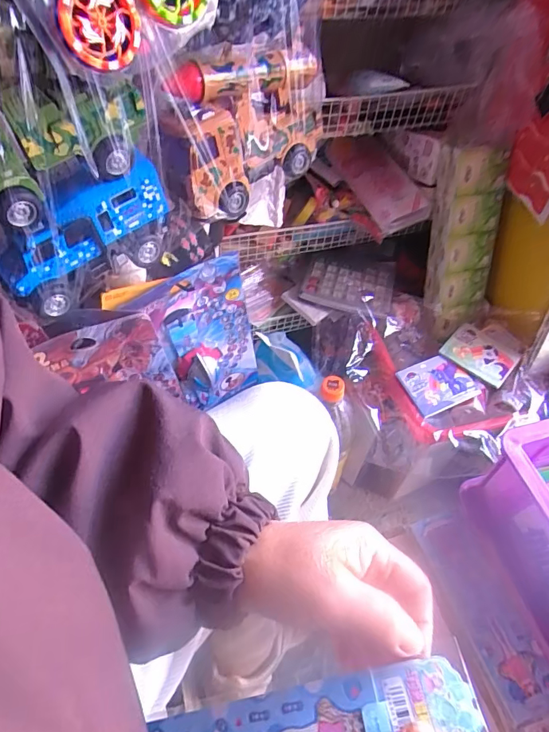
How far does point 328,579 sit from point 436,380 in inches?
17.33

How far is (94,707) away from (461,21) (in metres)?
0.687

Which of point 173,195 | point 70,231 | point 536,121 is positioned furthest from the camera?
point 536,121

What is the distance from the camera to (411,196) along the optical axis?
61.8cm

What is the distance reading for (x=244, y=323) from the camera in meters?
0.585

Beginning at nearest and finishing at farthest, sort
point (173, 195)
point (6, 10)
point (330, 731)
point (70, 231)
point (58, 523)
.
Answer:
point (58, 523), point (330, 731), point (6, 10), point (70, 231), point (173, 195)

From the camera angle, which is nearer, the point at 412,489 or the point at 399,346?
the point at 412,489

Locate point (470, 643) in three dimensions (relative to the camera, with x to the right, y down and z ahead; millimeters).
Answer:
(137, 194, 320)

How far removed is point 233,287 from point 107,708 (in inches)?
16.06

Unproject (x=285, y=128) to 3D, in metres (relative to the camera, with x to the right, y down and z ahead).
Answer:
(0.009, -0.211, 0.407)

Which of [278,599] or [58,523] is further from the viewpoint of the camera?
[278,599]

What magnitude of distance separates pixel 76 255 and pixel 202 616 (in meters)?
0.277

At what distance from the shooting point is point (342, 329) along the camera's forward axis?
0.654 meters

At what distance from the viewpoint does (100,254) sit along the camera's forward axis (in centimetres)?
37.3

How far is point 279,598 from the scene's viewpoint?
225mm

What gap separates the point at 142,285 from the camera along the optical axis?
1.477 ft

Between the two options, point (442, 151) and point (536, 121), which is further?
point (442, 151)

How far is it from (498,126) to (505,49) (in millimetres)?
79

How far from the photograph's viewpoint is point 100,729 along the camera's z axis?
175mm

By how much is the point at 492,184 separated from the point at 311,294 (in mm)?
272

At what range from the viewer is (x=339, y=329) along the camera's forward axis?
0.661 metres

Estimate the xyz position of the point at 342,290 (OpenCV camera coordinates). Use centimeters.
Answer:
(10.0, -11.2, 67.5)

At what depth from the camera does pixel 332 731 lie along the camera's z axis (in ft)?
0.720
